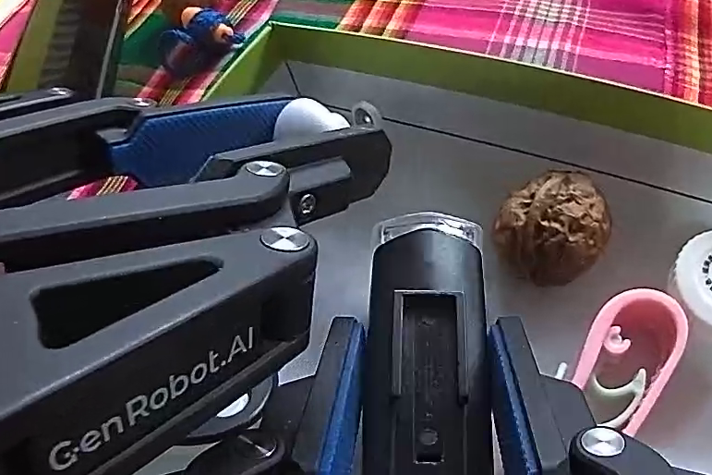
how wide is the walnut seen at 554,225, more than 4 centimetres?
Nope.
Say the depth of the walnut seen at 554,225. I need it in centimeters. Digits only.
12.6
